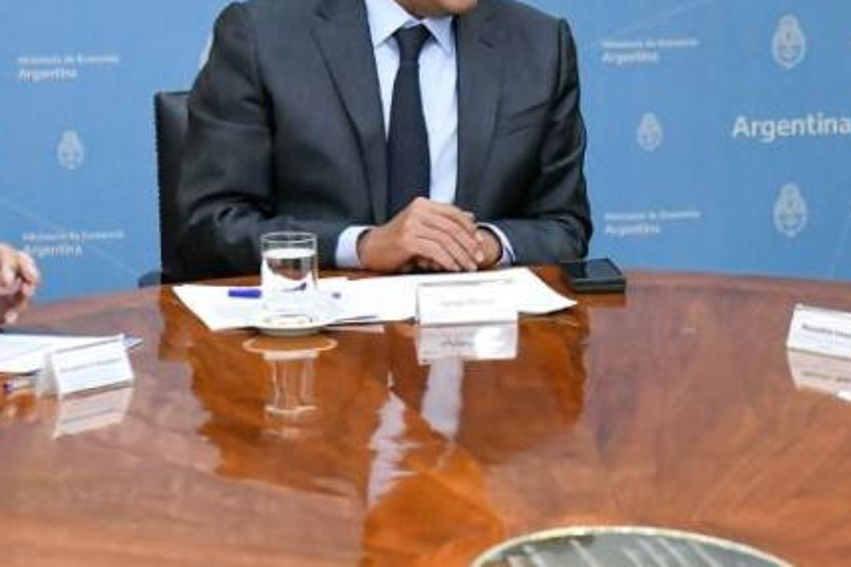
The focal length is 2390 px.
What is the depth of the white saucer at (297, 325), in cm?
330.9
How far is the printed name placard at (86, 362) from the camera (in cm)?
299.6
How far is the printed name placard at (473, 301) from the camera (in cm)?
348.8
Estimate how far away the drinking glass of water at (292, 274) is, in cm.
333.2
